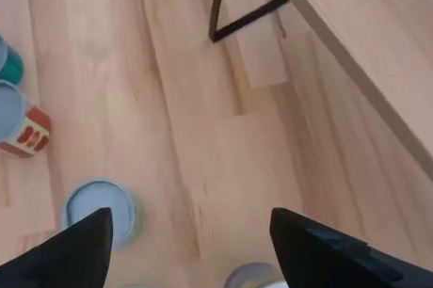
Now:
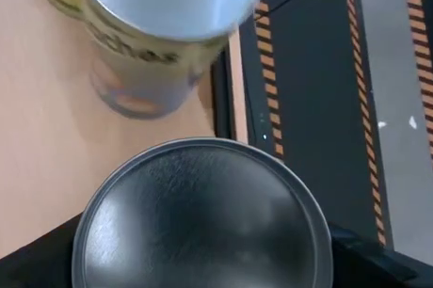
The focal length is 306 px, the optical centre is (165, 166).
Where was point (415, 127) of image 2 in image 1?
out of view
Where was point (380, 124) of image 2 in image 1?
out of view
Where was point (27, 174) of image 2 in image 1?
out of view
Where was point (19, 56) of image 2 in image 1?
out of view
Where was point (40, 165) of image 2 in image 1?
out of view
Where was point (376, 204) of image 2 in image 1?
out of view
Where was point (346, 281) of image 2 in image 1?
on the gripper
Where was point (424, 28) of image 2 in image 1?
out of view
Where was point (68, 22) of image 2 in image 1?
out of view
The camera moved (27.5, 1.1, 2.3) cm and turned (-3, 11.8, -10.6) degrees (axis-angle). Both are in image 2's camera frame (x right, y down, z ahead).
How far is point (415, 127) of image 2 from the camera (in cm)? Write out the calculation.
Same point in image 1: out of view, so can't triangulate
Depth ≈ 145.7 cm
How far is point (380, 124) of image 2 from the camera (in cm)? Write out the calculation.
Same point in image 1: out of view, so can't triangulate
Depth ≈ 141.8 cm
